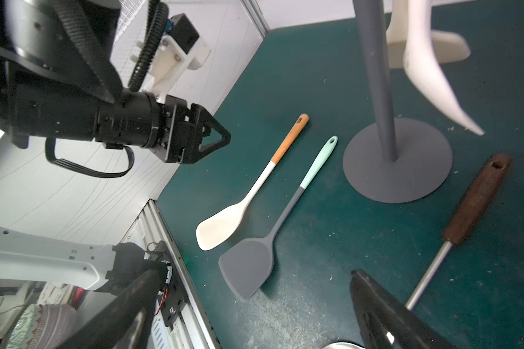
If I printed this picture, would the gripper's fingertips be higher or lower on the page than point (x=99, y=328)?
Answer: Higher
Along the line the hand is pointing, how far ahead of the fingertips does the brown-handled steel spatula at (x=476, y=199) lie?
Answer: 128 mm
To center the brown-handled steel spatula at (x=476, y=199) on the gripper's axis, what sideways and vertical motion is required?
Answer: Right: 260 mm, down: 42 mm
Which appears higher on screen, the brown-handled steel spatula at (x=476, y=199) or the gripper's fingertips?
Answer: The brown-handled steel spatula at (x=476, y=199)
